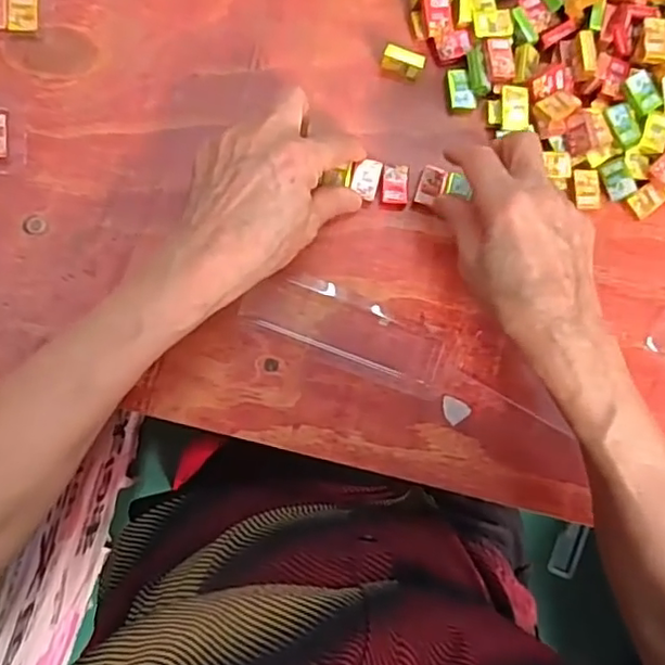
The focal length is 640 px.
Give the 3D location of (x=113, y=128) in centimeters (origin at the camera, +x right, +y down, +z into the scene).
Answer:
(-13.0, -12.2, 38.7)

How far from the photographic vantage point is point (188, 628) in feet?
0.963

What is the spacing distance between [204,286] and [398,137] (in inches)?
6.58

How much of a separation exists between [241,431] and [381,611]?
129 mm

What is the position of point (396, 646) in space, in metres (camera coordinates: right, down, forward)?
(0.031, 0.151, 0.309)

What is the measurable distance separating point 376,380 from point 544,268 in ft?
0.407

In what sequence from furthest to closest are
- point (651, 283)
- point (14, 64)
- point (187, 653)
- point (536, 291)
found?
point (651, 283), point (14, 64), point (536, 291), point (187, 653)

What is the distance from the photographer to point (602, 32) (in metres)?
0.406

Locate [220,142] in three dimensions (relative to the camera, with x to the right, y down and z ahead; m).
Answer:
(-0.059, -0.101, 0.342)

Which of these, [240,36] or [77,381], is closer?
[77,381]

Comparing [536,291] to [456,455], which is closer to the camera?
[536,291]

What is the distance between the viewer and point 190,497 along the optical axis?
0.455m

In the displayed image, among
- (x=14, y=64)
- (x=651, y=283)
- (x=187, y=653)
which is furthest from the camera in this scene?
(x=651, y=283)

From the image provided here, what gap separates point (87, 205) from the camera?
385 millimetres

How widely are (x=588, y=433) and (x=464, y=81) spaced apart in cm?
23.2

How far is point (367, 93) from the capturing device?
0.409 metres

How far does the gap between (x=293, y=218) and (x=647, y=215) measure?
242mm

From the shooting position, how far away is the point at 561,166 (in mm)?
403

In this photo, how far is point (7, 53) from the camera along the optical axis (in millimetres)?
381

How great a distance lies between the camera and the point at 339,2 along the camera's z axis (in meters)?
0.412

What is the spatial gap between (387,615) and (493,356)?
0.553 feet

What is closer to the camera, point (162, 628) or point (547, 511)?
point (162, 628)

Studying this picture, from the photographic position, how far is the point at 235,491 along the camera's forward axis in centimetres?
46.6
